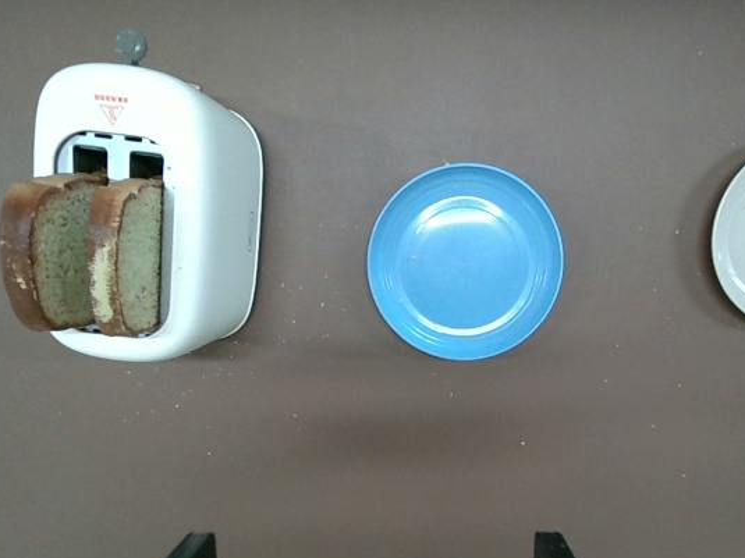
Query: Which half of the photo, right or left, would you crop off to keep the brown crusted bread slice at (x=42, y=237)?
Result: Right.
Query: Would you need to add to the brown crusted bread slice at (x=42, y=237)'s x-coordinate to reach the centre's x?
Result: Yes.
